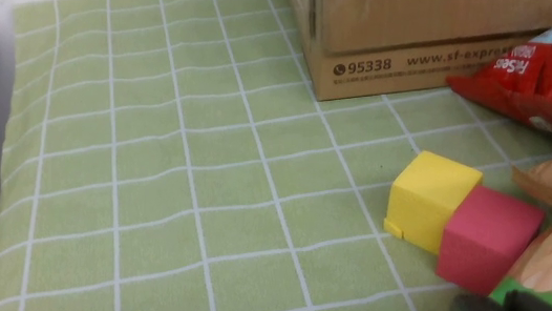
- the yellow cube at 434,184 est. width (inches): 1.3
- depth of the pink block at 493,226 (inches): 12.1
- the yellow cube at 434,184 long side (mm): 50
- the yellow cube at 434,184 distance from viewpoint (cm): 33.3
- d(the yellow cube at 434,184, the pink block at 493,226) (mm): 38
